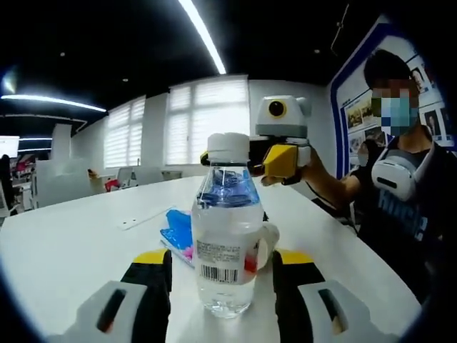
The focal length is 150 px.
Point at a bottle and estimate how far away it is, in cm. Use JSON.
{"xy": [227, 211], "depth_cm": 9.3}
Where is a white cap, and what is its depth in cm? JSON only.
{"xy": [227, 146], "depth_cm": 10.3}
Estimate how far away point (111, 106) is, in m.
2.906
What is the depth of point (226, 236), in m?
0.094
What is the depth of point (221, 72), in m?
2.116
